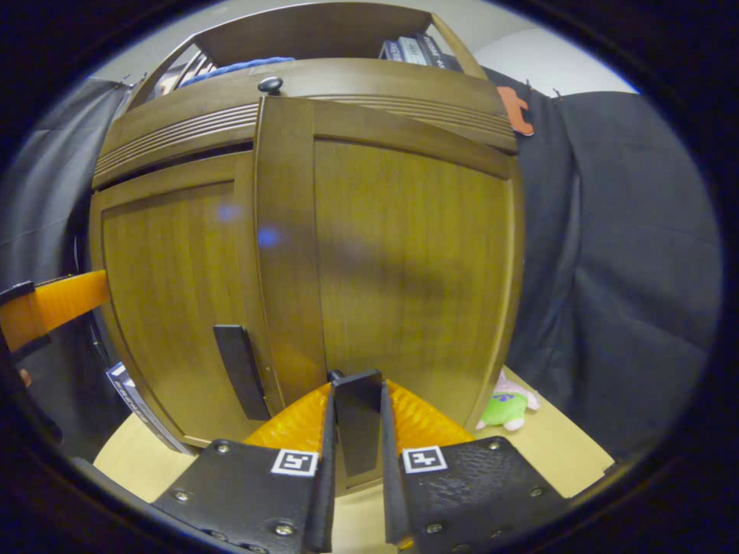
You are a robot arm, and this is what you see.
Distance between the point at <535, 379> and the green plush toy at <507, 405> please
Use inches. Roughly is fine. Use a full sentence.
The distance from the point at <535, 379> to the green plush toy at <507, 405> is 25 in.
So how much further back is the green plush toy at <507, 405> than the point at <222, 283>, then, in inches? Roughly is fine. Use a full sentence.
The difference in camera distance, the green plush toy at <507, 405> minus the point at <222, 283>, is 9 in.
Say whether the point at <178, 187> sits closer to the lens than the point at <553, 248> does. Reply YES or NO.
YES
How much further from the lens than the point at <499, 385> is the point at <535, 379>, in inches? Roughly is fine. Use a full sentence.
Compared with the point at <499, 385>, the point at <535, 379> is farther from the lens by 13 in.
